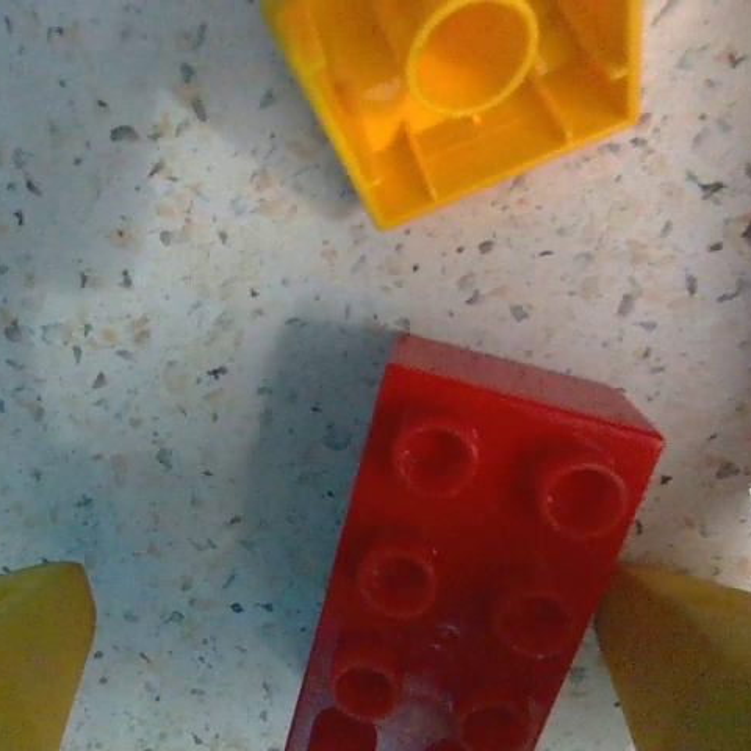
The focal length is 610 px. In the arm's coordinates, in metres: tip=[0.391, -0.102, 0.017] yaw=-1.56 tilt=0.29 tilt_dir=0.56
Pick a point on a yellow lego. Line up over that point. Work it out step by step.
Yellow lego: at (440, 97)
Where the gripper would land: (342, 598)
Error right in the picture: about 0.013 m
Error up in the picture: about 0.069 m
Picture right, in the arm's axes = (cos(yaw), sin(yaw)) = (cos(-1.56), sin(-1.56)) = (0.011, -1.000)
Picture up, in the arm's axes = (-sin(yaw), cos(yaw)) = (1.000, 0.011)
Move = error right * picture right + error up * picture up = 0.013 * (0.011, -1.000) + 0.069 * (1.000, 0.011) = (0.069, -0.012) m
New position = tip + move = (0.391, -0.102) + (0.069, -0.012) = (0.460, -0.114) m
Distance to move = sqrt(0.069^2 + (-0.012)^2) = 0.070 m
Already lined up (within 0.02 m)? 0.070 >= 0.02, so no
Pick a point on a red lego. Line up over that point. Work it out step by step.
Red lego: at (507, 470)
Where the gripper would land: (342, 598)
Error right in the picture: about 0.021 m
Error up in the picture: about 0.028 m
Picture right, in the arm's axes = (cos(yaw), sin(yaw)) = (cos(-1.56), sin(-1.56)) = (0.011, -1.000)
Picture up, in the arm's axes = (-sin(yaw), cos(yaw)) = (1.000, 0.011)
Move = error right * picture right + error up * picture up = 0.021 * (0.011, -1.000) + 0.028 * (1.000, 0.011) = (0.028, -0.021) m
New position = tip + move = (0.391, -0.102) + (0.028, -0.021) = (0.419, -0.123) m
Distance to move = sqrt(0.028^2 + (-0.021)^2) = 0.035 m
Already lined up (within 0.02 m)? 0.035 >= 0.02, so no
